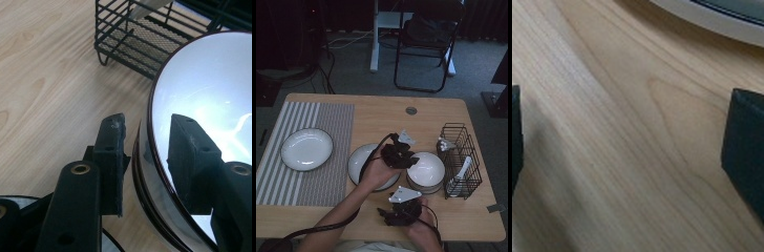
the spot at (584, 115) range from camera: 11 cm
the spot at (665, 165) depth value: 11 cm
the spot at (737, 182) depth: 11 cm
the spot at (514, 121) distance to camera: 8 cm
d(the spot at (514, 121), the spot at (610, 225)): 4 cm
